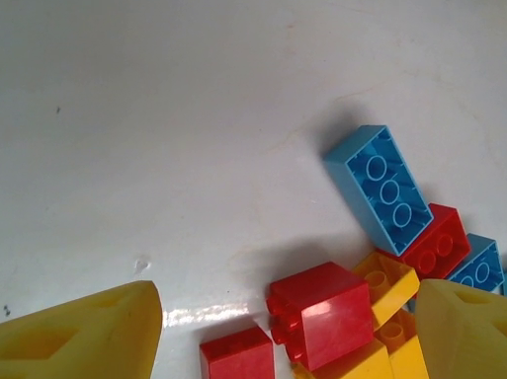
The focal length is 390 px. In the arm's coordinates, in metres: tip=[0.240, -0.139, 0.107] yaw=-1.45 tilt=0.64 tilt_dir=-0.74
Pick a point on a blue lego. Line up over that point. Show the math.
Blue lego: at (370, 172)
Going straight down, the gripper lands at: (186, 226)
Error right in the picture ≈ 0.092 m
Error up in the picture ≈ 0.020 m
Picture right, in the arm's axes = (cos(yaw), sin(yaw)) = (cos(-1.45), sin(-1.45)) = (0.121, -0.993)
Picture up, in the arm's axes = (-sin(yaw), cos(yaw)) = (0.993, 0.121)
Move = error right × picture right + error up × picture up = 0.092 × (0.121, -0.993) + 0.020 × (0.993, 0.121) = (0.031, -0.089) m
New position = tip + move = (0.240, -0.139) + (0.031, -0.089) = (0.271, -0.228) m
Distance to move = √(0.031² + (-0.089)²) = 0.094 m
Lined up to begin with (within 0.02 m)? 0.094 ≥ 0.02, so no
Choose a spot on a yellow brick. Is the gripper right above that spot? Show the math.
Yellow brick: at (393, 282)
Going straight down, the gripper lands at: (186, 226)
Error right in the picture ≈ 0.106 m
Error up in the picture ≈ -0.041 m
Picture right, in the arm's axes = (cos(yaw), sin(yaw)) = (cos(-1.45), sin(-1.45)) = (0.121, -0.993)
Picture up, in the arm's axes = (-sin(yaw), cos(yaw)) = (0.993, 0.121)
Move = error right × picture right + error up × picture up = 0.106 × (0.121, -0.993) + (-0.041) × (0.993, 0.121) = (-0.028, -0.110) m
New position = tip + move = (0.240, -0.139) + (-0.028, -0.110) = (0.212, -0.249) m
Distance to move = √((-0.028)² + (-0.110)²) = 0.114 m
Lined up (within 0.02 m)? 0.114 ≥ 0.02, so no
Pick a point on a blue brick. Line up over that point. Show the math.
Blue brick: at (479, 270)
Going straight down, the gripper lands at: (186, 226)
Error right in the picture ≈ 0.181 m
Error up in the picture ≈ -0.049 m
Picture right, in the arm's axes = (cos(yaw), sin(yaw)) = (cos(-1.45), sin(-1.45)) = (0.121, -0.993)
Picture up, in the arm's axes = (-sin(yaw), cos(yaw)) = (0.993, 0.121)
Move = error right × picture right + error up × picture up = 0.181 × (0.121, -0.993) + (-0.049) × (0.993, 0.121) = (-0.027, -0.186) m
New position = tip + move = (0.240, -0.139) + (-0.027, -0.186) = (0.213, -0.325) m
Distance to move = √((-0.027)² + (-0.186)²) = 0.188 m
Lined up to begin with (within 0.02 m)? 0.188 ≥ 0.02, so no
